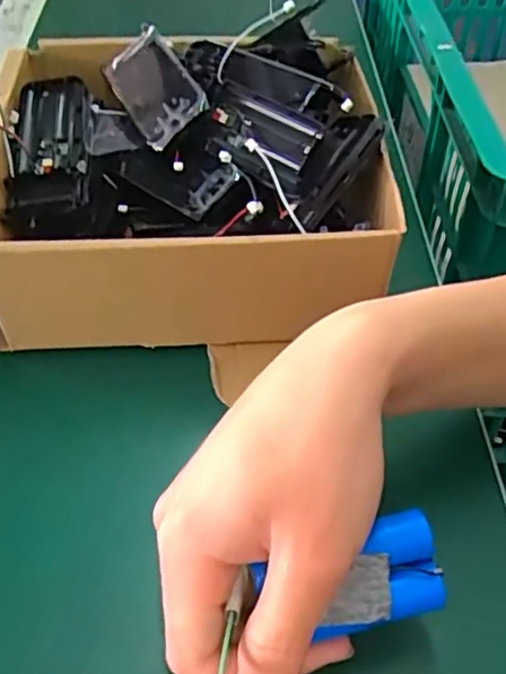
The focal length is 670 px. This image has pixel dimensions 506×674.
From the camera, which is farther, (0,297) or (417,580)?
(0,297)

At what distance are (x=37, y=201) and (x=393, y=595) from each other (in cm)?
26.8

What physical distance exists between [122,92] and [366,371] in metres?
0.273

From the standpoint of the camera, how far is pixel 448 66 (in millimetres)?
446

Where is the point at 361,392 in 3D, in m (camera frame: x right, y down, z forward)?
(0.036, 0.018, 0.223)

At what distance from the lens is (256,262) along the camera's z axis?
1.027 ft

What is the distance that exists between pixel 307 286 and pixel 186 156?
0.383 feet

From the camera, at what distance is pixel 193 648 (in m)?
0.216

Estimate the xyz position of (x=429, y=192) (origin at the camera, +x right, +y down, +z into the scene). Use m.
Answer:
(0.136, -0.111, 0.527)

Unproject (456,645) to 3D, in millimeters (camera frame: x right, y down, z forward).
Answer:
(86, 130, 278)

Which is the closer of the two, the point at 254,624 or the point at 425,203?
the point at 254,624

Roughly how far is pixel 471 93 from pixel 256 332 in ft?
0.671

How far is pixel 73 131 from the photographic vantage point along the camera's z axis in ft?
1.247

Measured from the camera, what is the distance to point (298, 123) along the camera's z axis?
35.9 centimetres

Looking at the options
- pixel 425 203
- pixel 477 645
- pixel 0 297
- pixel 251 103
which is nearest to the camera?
pixel 477 645

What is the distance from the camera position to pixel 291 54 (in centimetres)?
41.8

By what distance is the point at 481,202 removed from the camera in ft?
1.302

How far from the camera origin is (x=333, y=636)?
9.17 inches

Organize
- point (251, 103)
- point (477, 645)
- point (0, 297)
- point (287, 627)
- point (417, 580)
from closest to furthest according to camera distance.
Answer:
point (287, 627) → point (417, 580) → point (477, 645) → point (0, 297) → point (251, 103)

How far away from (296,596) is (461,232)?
307 mm

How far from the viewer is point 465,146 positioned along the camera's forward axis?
0.413 metres

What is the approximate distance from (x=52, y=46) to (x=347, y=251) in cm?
25.5

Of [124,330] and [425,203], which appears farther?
[425,203]
